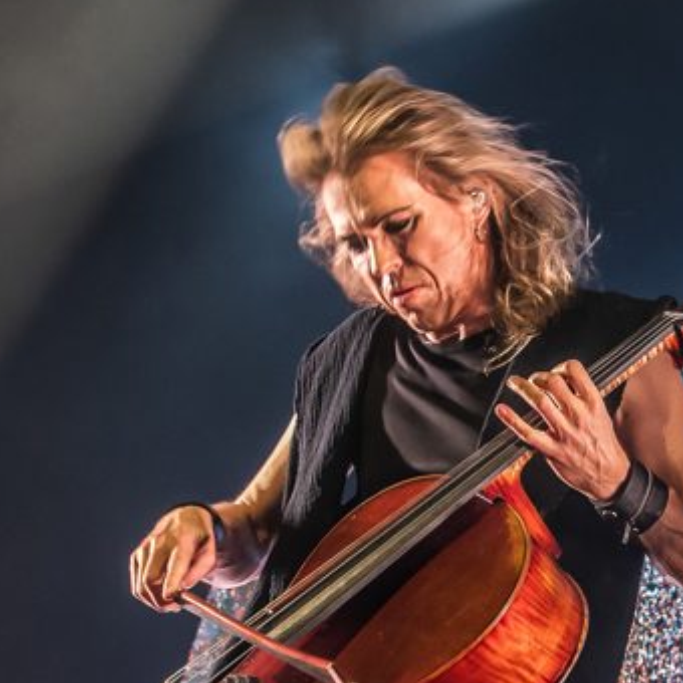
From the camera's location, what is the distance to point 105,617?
15.1 ft

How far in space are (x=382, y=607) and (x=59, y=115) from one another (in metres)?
2.70

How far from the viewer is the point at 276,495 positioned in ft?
11.3

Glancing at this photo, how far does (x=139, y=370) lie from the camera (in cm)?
479

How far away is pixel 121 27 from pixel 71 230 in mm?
589

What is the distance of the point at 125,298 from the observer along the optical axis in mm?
4836

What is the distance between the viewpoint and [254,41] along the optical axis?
4.94 meters

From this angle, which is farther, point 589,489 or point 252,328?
point 252,328

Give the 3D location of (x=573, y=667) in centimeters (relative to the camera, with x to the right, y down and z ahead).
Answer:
(37, 52, 274)

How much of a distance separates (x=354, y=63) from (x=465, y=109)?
161cm

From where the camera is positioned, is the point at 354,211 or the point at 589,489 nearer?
the point at 589,489

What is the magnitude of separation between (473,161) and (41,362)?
1954 millimetres

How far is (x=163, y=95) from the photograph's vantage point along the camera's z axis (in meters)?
4.95

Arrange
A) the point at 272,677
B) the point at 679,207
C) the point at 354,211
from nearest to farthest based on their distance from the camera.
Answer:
the point at 272,677
the point at 354,211
the point at 679,207

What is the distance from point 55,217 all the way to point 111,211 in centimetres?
15

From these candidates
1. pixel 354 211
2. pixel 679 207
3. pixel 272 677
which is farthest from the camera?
pixel 679 207

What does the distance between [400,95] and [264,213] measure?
1616 millimetres

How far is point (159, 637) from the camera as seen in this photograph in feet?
14.9

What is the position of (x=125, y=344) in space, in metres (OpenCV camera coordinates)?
(-0.58, 0.01, 4.80)

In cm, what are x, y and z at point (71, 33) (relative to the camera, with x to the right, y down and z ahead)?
(-74, -85, 497)

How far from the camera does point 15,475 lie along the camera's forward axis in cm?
475

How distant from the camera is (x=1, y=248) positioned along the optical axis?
16.0 feet

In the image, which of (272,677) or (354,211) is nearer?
(272,677)
